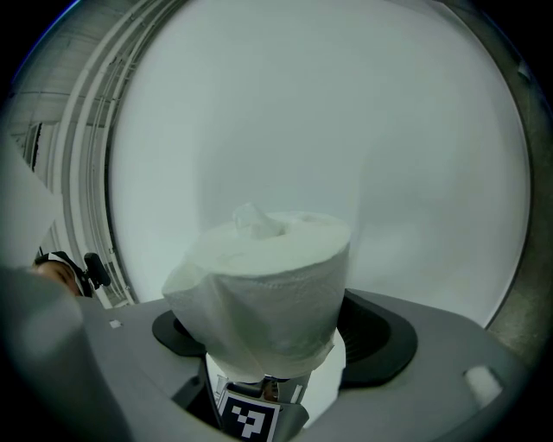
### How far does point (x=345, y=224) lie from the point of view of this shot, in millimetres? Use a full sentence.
Measured from the camera, point (x=345, y=224) is 173 mm away.

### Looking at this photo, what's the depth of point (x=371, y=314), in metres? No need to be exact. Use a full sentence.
The estimated depth of point (x=371, y=314) from the camera is 0.06 m.

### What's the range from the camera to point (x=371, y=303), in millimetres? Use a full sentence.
From the lens, point (x=371, y=303) is about 62 mm away.

